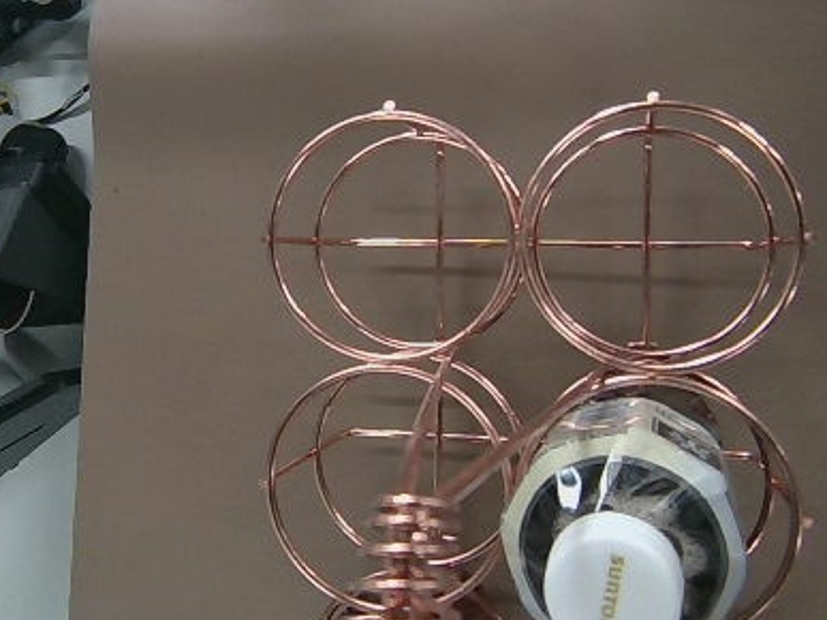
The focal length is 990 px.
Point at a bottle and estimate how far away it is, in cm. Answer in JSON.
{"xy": [625, 556], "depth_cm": 26.4}
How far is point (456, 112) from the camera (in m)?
0.466
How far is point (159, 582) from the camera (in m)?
0.496
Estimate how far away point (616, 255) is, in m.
0.447
